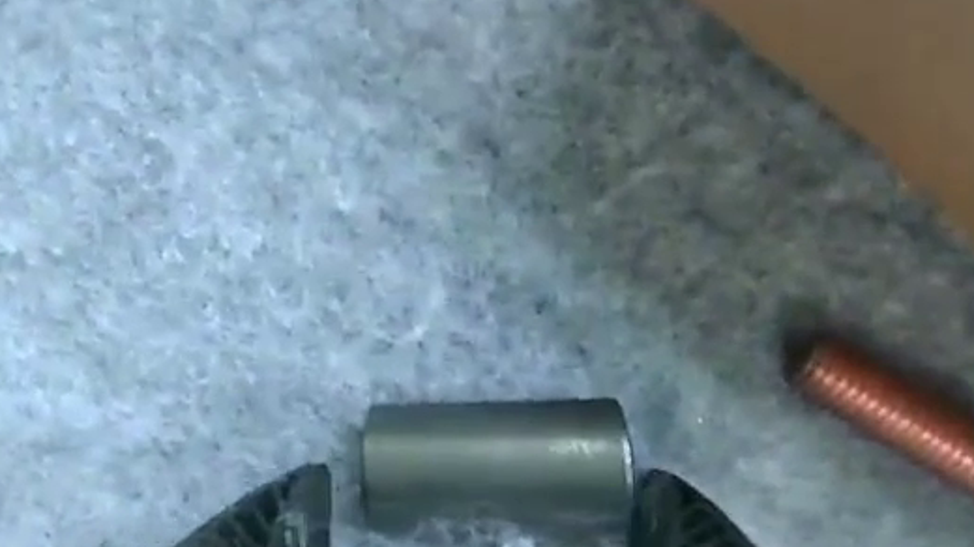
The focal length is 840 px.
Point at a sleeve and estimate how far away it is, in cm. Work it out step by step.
Location: (495, 467)
Edges: (358, 468), (634, 468)
Apparent size = 634 - 358 = 276 px
Physical size ≈ 3.6 cm
Distance from the camera = focal length · physical size / apparent size = 840 · 3.6 / 276 = 11.0 cm
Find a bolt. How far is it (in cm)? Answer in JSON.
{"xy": [907, 428], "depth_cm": 10.7}
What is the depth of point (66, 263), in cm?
12.6
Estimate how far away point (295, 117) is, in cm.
12.0
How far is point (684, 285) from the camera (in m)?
0.12
